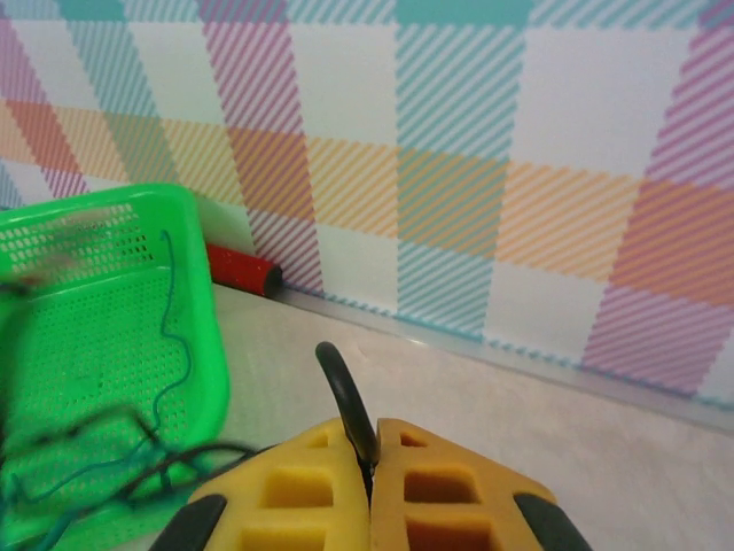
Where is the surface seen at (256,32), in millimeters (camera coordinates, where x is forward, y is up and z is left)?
(355, 194, 84)

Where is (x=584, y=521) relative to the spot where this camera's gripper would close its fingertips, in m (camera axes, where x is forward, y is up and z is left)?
(0.192, -0.121, -0.140)

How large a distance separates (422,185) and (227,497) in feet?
1.084

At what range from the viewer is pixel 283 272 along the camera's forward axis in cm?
50.9

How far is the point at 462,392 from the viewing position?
370mm

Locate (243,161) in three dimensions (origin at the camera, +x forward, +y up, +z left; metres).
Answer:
(0.441, 0.114, 0.116)

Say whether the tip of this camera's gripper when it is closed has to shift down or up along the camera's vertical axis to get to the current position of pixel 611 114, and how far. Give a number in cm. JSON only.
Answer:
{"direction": "up", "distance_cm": 13.7}

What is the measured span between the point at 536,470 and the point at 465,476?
11.24 inches

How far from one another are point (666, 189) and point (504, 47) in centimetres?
14.1

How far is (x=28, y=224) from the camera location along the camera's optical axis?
1.514ft

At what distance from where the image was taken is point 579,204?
32.2 cm

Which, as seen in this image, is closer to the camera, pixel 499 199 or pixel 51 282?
pixel 499 199

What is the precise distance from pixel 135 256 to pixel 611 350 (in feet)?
1.626

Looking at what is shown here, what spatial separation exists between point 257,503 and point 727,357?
1.320ft

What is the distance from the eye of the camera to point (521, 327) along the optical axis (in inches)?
15.98

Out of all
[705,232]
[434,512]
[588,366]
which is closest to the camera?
[434,512]

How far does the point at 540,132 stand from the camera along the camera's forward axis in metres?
0.305

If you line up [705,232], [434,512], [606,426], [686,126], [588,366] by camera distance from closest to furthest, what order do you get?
1. [434,512]
2. [686,126]
3. [705,232]
4. [606,426]
5. [588,366]

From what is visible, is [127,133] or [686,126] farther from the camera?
[127,133]

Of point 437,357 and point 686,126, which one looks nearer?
point 686,126

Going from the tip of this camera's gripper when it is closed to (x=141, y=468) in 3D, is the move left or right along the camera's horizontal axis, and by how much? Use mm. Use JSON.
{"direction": "left", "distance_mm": 161}

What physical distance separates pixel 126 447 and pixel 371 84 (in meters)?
0.334

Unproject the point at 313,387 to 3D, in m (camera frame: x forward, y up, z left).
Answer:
(0.383, -0.094, 0.041)

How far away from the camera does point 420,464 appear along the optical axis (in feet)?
0.237

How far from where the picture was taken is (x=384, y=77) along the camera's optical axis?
13.02 inches

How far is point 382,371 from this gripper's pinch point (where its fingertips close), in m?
0.303

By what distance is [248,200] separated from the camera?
0.469 metres
